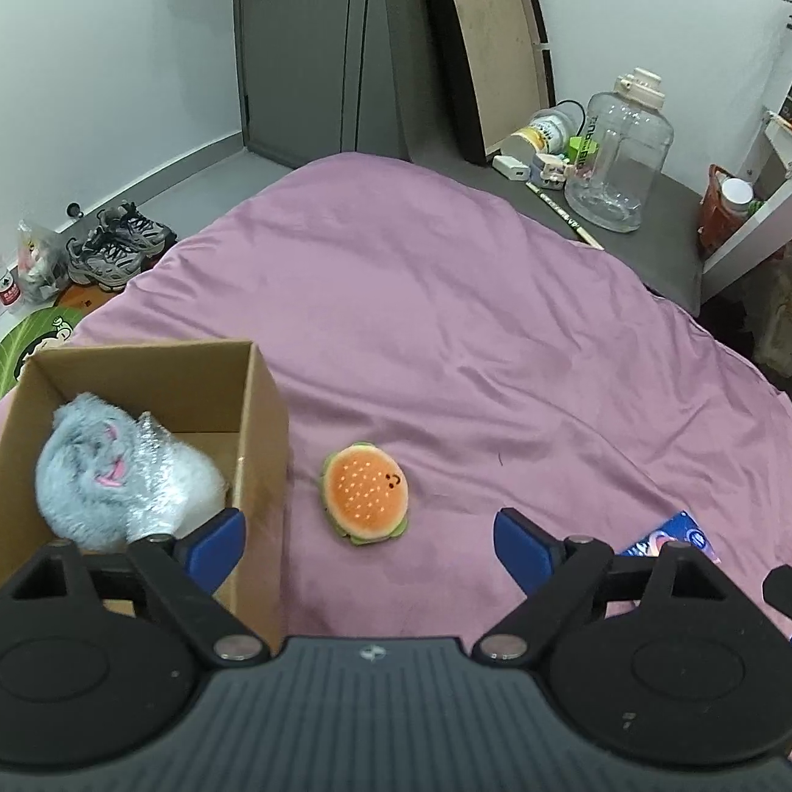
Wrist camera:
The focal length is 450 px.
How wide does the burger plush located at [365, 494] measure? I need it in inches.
1.9in.

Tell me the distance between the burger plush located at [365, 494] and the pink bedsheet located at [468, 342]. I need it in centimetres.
15.1cm.

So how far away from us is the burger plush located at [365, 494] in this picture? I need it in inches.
9.8in.

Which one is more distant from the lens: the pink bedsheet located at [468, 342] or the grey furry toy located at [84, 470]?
The pink bedsheet.

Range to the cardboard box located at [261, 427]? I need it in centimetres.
21.1cm.

